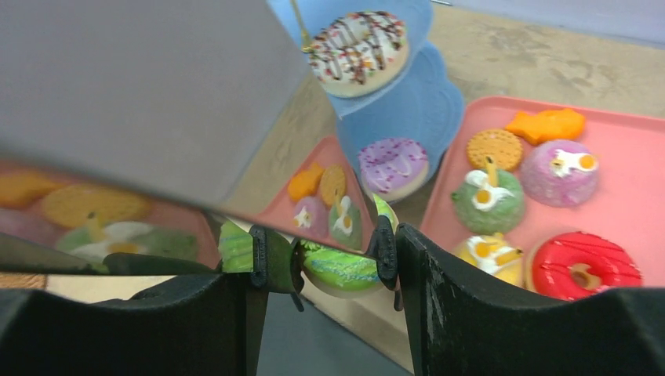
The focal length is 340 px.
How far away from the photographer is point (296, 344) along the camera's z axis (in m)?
0.237

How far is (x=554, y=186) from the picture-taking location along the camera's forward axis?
0.265 meters

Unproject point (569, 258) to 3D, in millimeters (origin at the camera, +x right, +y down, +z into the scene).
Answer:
(158, 45, 231)

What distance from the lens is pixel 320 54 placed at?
0.233m

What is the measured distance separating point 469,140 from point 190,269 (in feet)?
0.973

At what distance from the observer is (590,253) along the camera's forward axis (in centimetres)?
23.0

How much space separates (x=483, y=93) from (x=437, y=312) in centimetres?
32.1

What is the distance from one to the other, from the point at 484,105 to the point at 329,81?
187mm

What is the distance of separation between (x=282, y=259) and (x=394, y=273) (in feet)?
0.134

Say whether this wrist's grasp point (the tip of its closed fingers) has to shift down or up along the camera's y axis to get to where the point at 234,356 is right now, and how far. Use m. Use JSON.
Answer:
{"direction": "down", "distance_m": 0.028}

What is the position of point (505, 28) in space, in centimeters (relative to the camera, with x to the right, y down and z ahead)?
(19.1, -19.0, 38.8)

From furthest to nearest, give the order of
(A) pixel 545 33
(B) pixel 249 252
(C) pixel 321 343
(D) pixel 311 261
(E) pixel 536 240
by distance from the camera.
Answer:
(A) pixel 545 33 > (E) pixel 536 240 > (C) pixel 321 343 > (D) pixel 311 261 > (B) pixel 249 252

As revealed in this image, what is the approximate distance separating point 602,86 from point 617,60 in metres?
0.038

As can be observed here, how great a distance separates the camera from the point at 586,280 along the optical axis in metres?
0.227

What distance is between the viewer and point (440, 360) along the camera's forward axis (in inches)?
3.34

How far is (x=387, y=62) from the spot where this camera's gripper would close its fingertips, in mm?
126

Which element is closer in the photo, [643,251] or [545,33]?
[643,251]

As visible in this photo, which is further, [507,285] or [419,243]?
[419,243]

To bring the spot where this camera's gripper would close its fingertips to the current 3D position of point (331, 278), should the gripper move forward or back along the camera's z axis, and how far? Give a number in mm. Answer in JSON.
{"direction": "back", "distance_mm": 24}

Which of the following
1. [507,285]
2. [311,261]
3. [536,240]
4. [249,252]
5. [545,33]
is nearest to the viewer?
[507,285]

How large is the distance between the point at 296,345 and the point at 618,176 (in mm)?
290

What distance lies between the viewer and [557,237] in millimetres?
241

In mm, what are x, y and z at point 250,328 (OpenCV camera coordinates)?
(-27, 42, 105)

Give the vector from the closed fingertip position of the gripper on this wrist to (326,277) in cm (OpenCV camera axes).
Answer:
(-0.3, 1.6, -2.3)

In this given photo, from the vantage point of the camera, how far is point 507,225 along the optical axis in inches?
10.49

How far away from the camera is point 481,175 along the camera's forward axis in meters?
0.271
